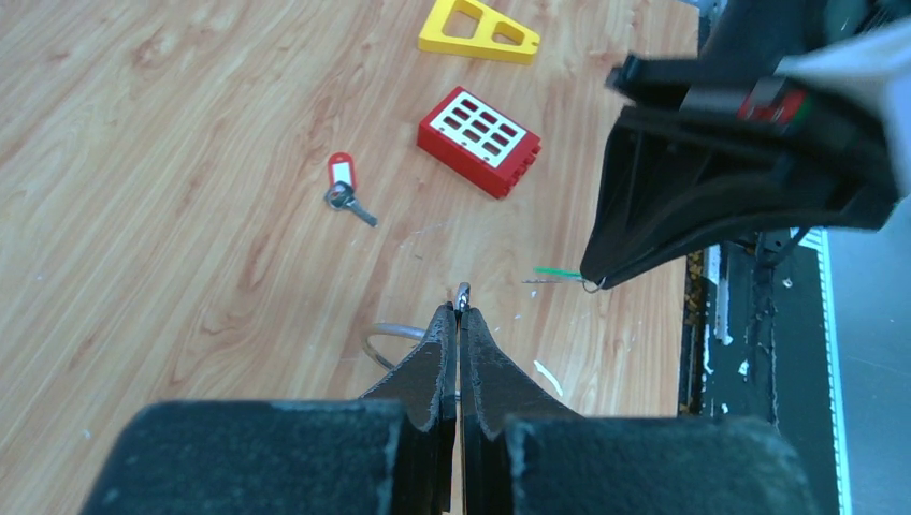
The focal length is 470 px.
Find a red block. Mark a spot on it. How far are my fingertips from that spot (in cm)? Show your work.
Where the fingertips would meet: pixel (459, 316), depth ≈ 14.9 cm
Red block: pixel (470, 134), depth ≈ 42.0 cm
Forward = object depth − fingertip depth = 42.0 − 14.9 = 27.1 cm
Right of the fingertips ≈ 0.7 cm
Down from the fingertips ≈ -13.3 cm
Total distance = √(forward² + right² + down²) = √(27.1² + 0.7² + (-13.3)²) = 30.2 cm
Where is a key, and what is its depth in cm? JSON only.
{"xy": [340, 195], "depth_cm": 40.5}
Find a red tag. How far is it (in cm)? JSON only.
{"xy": [340, 160], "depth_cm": 42.2}
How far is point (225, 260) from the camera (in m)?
0.37
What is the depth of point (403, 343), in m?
0.36
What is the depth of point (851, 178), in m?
0.14
